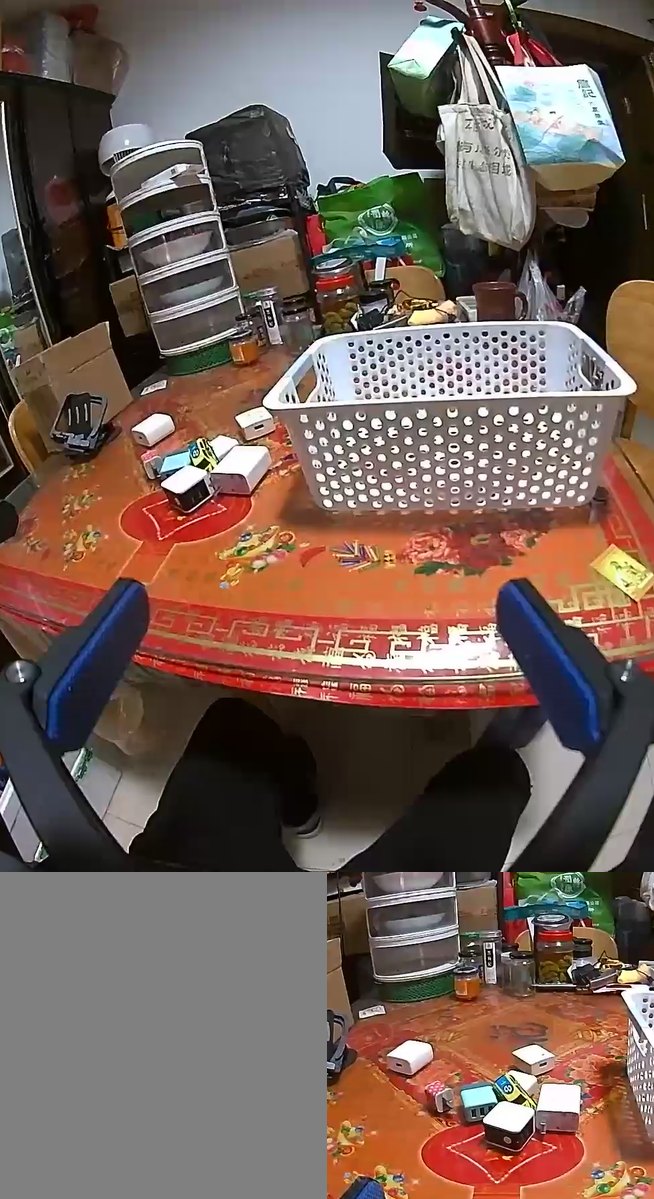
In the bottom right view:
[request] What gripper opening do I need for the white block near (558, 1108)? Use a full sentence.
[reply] The white block near (558, 1108) is approximately 5.0 centimetres in width.
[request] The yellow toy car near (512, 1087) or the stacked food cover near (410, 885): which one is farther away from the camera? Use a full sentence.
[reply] As for the yellow toy car near (512, 1087) and the stacked food cover near (410, 885), the farther away is the stacked food cover.
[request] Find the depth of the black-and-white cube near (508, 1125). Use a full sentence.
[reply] In this image, the depth of the black-and-white cube near (508, 1125) is roughly 37.9 centimetres.
